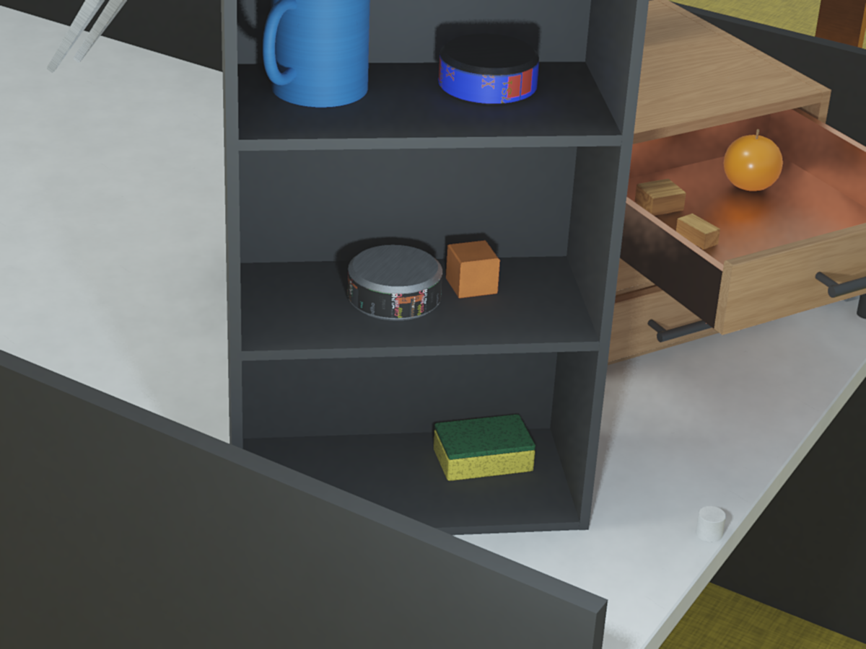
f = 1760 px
quick check: the mug located at x=317, y=50 or the sponge located at x=483, y=447 closer to cam? mug
Find the depth of the block located at x=698, y=231. [feet] Just the number. 5.7
Need depth of point x=392, y=381 from the camera. [feet] Just the number. 5.7
From point x=663, y=328, how far is the mug located at x=317, y=50? [feet] Just the number. 2.0
What distance separates point x=636, y=299 from the camera? [feet] Just the number. 6.1
Give the depth of point x=471, y=108 relative to the camera. [feet] Just the number. 4.9
Tell me the distance from the camera to point x=663, y=328. [feet] Just the number. 6.2
Which sits in front relative to the camera, point x=536, y=224 or point x=826, y=479? point x=536, y=224
